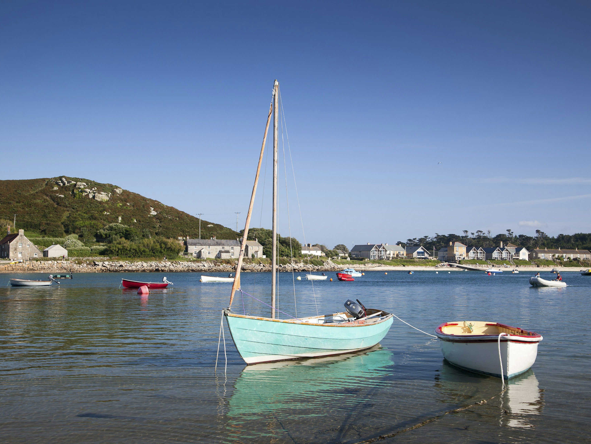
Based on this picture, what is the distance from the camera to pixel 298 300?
45.2m

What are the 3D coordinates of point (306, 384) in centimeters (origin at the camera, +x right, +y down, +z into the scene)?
(34, 516, 1376)

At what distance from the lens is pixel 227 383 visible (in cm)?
1398

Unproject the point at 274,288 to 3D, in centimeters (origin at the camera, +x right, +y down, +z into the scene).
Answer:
(-80, 260, 1685)

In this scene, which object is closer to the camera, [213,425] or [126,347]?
[213,425]

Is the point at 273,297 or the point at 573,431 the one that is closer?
the point at 573,431

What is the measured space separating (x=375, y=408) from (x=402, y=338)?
11339 millimetres

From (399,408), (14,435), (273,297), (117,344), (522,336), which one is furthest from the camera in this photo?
(117,344)

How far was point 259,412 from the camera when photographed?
11.2 meters

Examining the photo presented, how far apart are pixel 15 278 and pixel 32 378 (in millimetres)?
62521

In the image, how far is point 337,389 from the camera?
13.3 meters

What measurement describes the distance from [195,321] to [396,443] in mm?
21331

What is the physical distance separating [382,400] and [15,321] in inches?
982

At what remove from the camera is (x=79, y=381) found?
14.0m

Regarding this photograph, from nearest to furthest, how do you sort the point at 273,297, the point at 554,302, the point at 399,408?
1. the point at 399,408
2. the point at 273,297
3. the point at 554,302

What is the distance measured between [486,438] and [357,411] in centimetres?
316

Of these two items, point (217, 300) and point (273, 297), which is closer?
point (273, 297)

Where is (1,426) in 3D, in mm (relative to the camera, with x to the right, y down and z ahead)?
(-6672, 4651, 10025)

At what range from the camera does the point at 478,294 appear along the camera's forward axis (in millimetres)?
52049

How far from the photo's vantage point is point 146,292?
158 ft

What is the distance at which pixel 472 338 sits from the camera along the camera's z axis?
46.7ft

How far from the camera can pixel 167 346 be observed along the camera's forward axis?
66.0 ft

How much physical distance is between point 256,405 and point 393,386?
457 cm
